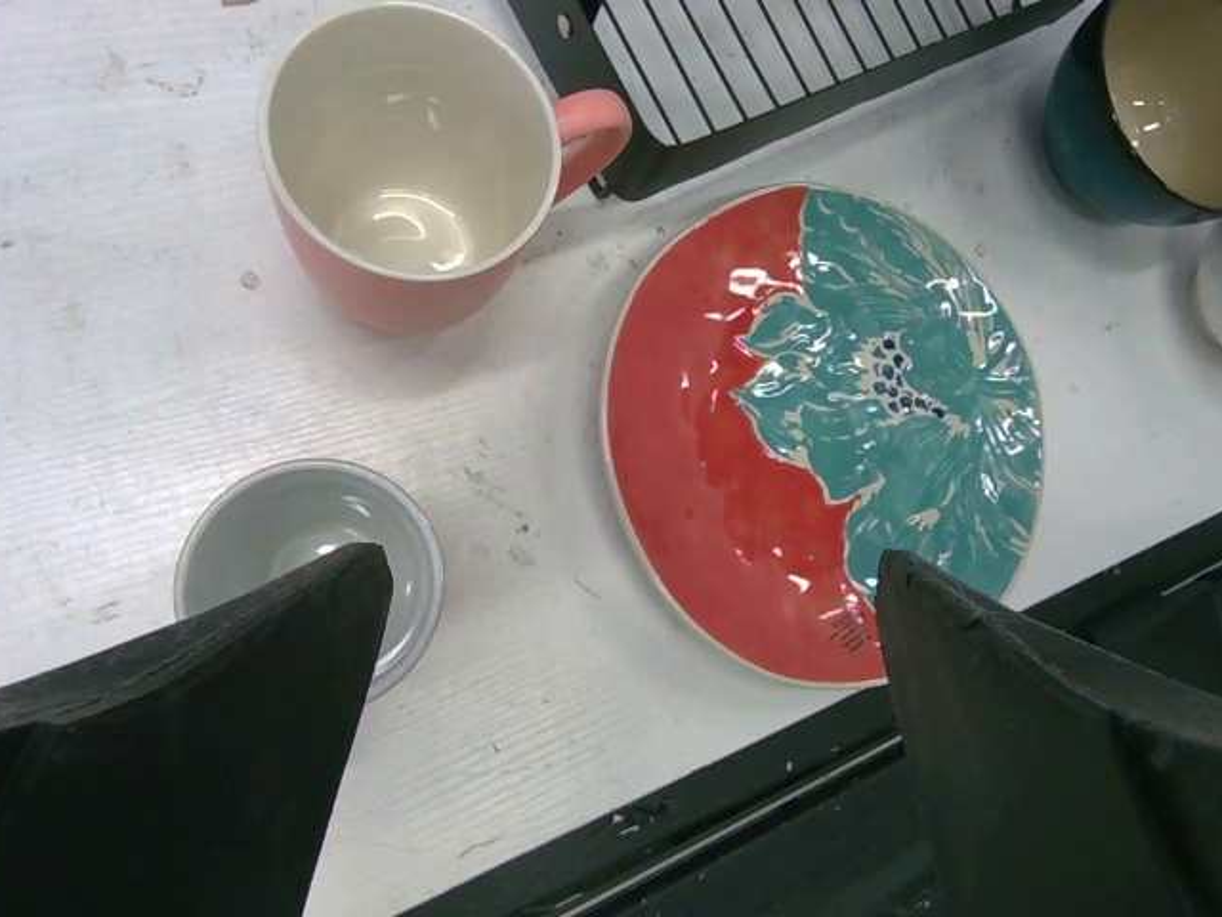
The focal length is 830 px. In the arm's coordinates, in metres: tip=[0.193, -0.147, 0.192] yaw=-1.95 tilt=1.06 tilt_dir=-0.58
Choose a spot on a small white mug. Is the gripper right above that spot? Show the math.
Small white mug: pixel (277, 526)
Spot straight below the gripper: (483, 571)
Offset right in the picture ≈ -0.069 m
Offset up in the picture ≈ 0.010 m
Picture right, in the arm's axes = (cos(yaw), sin(yaw)) = (cos(-1.95), sin(-1.95)) = (-0.370, -0.929)
Picture up, in the arm's axes = (-sin(yaw), cos(yaw)) = (0.929, -0.370)
Move = offset right * picture right + offset up * picture up = -0.069 * (-0.370, -0.929) + 0.010 * (0.929, -0.370) = (0.035, 0.060) m
Goal = tip + move = (0.193, -0.147) + (0.035, 0.060) = (0.228, -0.087) m
Length of the move = sqrt(0.035^2 + 0.060^2) = 0.069 m
Lined up (within 0.02 m)? 0.069 >= 0.02, so no
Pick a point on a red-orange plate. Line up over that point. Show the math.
Red-orange plate: pixel (818, 430)
Spot straight below the gripper: (483, 571)
Offset right in the picture ≈ 0.142 m
Offset up in the picture ≈ 0.063 m
Picture right, in the arm's axes = (cos(yaw), sin(yaw)) = (cos(-1.95), sin(-1.95)) = (-0.370, -0.929)
Picture up, in the arm's axes = (-sin(yaw), cos(yaw)) = (0.929, -0.370)
Move = offset right * picture right + offset up * picture up = 0.142 * (-0.370, -0.929) + 0.063 * (0.929, -0.370) = (0.006, -0.155) m
Goal = tip + move = (0.193, -0.147) + (0.006, -0.155) = (0.199, -0.302) m
Length of the move = sqrt(0.006^2 + (-0.155)^2) = 0.155 m
Lined up already (within 0.02 m)? 0.155 >= 0.02, so no
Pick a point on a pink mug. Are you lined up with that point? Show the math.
Pink mug: pixel (409, 161)
Spot straight below the gripper: (483, 571)
Offset right in the picture ≈ -0.038 m
Offset up in the picture ≈ 0.145 m
Picture right, in the arm's axes = (cos(yaw), sin(yaw)) = (cos(-1.95), sin(-1.95)) = (-0.370, -0.929)
Picture up, in the arm's axes = (-sin(yaw), cos(yaw)) = (0.929, -0.370)
Move = offset right * picture right + offset up * picture up = -0.038 * (-0.370, -0.929) + 0.145 * (0.929, -0.370) = (0.149, -0.018) m
Goal = tip + move = (0.193, -0.147) + (0.149, -0.018) = (0.342, -0.165) m
Length of the move = sqrt(0.149^2 + (-0.018)^2) = 0.150 m
Lined up (within 0.02 m)? 0.150 >= 0.02, so no
